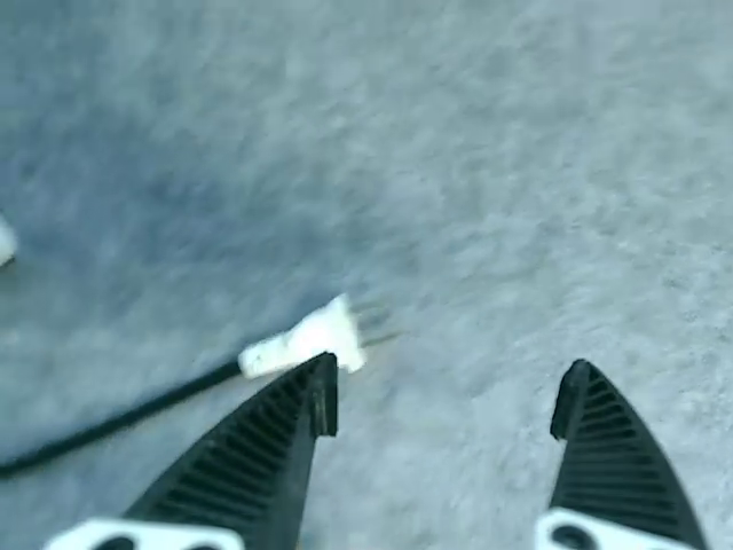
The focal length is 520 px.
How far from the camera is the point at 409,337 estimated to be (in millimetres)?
186

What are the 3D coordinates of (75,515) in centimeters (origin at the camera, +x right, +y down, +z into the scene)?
(-10.5, 8.9, 18.9)

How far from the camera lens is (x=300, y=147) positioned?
177 mm

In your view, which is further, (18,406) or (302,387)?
(18,406)

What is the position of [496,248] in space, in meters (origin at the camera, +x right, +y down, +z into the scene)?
(0.047, -0.008, 0.183)

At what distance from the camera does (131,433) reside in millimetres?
186

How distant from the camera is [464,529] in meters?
0.195

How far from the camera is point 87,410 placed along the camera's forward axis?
7.27 inches

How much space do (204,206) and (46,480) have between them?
11.4 centimetres

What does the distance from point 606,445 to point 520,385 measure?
9.7 cm

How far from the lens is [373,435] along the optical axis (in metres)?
0.190

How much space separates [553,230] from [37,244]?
0.583 feet

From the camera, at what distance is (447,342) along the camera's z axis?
18.7 cm

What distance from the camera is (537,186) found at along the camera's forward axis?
0.595 feet

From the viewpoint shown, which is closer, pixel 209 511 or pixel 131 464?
pixel 209 511

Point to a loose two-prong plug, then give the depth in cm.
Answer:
(309, 337), 18.4 cm

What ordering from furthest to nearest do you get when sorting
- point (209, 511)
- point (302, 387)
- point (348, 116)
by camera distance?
point (348, 116)
point (302, 387)
point (209, 511)

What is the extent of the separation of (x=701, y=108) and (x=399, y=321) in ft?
0.421
